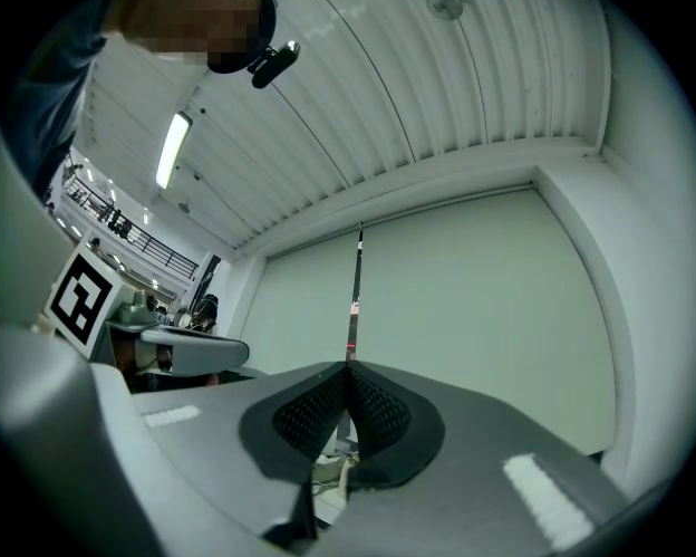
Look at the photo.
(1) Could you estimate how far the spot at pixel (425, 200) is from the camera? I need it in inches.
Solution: 51.2in.
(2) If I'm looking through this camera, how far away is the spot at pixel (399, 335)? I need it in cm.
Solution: 104.6cm.
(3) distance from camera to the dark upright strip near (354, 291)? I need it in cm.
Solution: 139.2cm.
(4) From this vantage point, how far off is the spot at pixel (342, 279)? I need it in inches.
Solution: 59.6in.
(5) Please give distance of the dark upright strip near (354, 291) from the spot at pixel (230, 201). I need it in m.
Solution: 2.092m.
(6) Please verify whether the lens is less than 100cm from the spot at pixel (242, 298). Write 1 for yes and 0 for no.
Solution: 0
